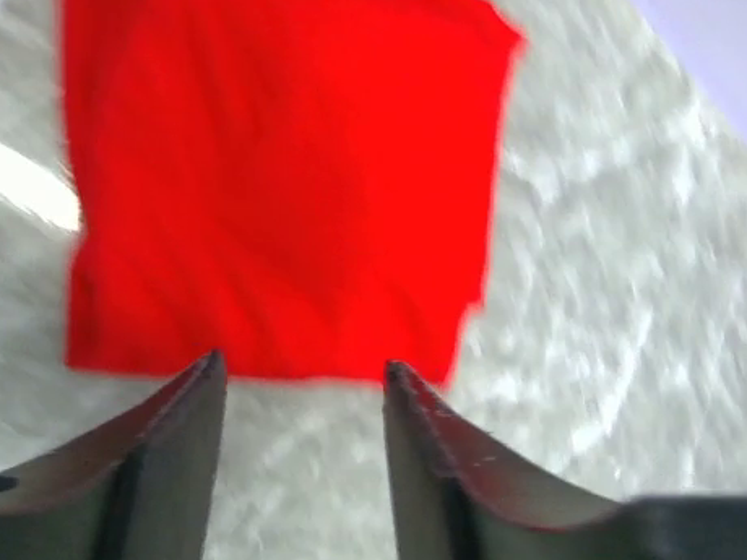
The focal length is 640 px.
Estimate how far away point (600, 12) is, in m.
0.436
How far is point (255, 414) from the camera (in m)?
0.349
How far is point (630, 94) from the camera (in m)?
0.457
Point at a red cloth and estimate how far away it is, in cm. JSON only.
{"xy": [283, 127], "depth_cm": 31.4}
